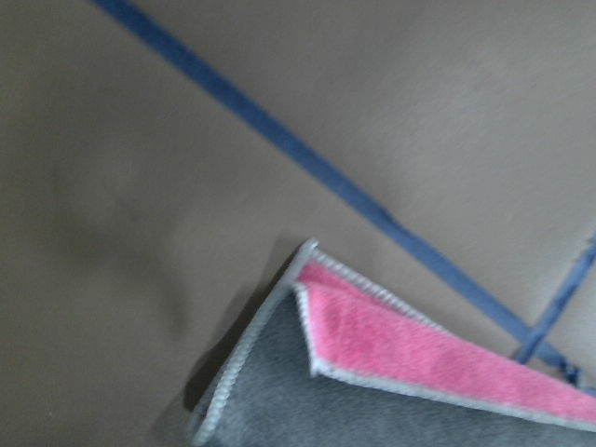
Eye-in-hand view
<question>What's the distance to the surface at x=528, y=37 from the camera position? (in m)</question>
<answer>roughly 0.219m</answer>
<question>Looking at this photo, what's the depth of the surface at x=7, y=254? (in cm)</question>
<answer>roughly 17.7cm</answer>
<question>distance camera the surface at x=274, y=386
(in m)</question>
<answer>roughly 0.203m</answer>
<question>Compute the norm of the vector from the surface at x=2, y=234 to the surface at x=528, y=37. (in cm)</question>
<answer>roughly 26.1cm</answer>
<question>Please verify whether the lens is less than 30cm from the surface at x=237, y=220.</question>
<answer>yes</answer>
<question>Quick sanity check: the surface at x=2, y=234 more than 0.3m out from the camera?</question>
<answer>no</answer>
